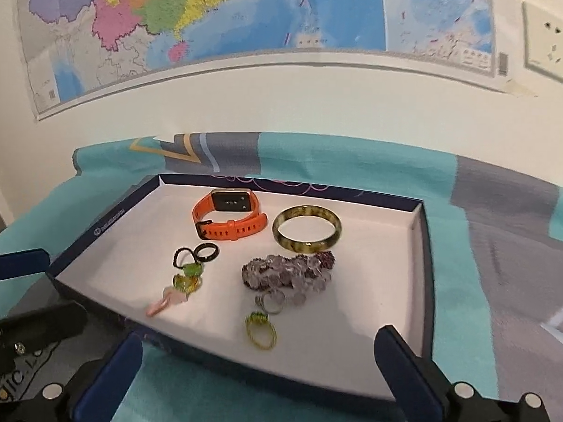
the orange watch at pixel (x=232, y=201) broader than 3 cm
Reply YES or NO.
YES.
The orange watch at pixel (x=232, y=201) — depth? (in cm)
Around 28.8 cm.
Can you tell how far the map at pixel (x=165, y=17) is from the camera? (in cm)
Around 29.1 cm.
